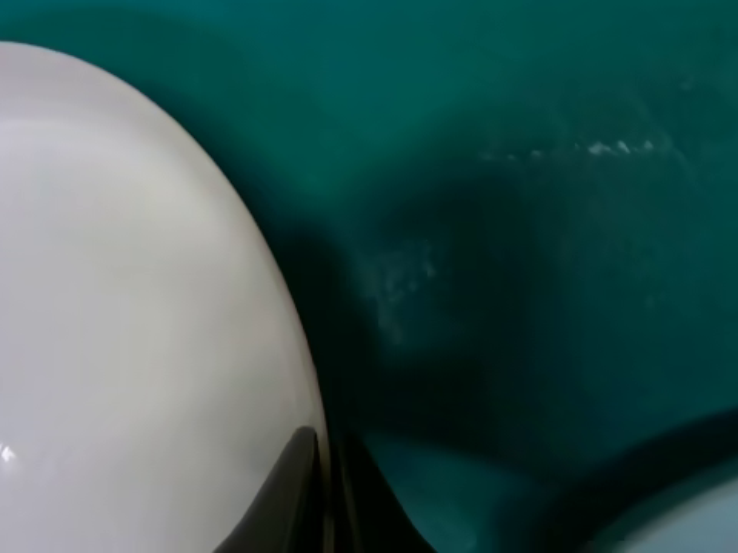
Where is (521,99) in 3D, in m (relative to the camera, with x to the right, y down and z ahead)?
(0.030, -0.035, 0.100)

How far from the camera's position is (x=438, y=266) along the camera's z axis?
106 mm

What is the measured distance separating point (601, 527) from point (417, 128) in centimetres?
8.9

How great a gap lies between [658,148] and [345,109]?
61 millimetres

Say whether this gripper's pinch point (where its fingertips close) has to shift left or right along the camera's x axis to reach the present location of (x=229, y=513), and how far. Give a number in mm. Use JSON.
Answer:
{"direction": "left", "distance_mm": 23}

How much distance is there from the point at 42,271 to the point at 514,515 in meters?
0.124

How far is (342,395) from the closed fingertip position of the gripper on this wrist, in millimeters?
19

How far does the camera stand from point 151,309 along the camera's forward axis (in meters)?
0.113

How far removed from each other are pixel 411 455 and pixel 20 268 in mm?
106

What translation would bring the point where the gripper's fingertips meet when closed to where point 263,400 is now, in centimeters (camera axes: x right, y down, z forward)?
(-1.5, -0.7, 1.4)

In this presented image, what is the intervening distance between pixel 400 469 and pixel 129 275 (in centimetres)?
7.6

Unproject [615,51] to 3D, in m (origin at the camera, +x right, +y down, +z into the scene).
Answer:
(0.046, -0.042, 0.097)

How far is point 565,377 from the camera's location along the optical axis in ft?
0.339

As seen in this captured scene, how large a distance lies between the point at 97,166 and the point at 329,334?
6.7cm

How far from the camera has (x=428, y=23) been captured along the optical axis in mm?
102

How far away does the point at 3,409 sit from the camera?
125 millimetres

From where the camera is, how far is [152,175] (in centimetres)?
11.0

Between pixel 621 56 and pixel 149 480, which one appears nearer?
pixel 621 56

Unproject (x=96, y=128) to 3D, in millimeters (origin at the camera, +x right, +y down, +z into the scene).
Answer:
(-64, -35, 110)

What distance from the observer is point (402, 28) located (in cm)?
10.4

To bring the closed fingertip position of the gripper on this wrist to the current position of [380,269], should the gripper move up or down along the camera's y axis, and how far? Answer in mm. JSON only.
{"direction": "up", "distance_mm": 36}

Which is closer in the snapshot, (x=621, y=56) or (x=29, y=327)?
(x=621, y=56)

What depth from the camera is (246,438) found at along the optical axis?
110mm

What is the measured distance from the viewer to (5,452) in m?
0.126
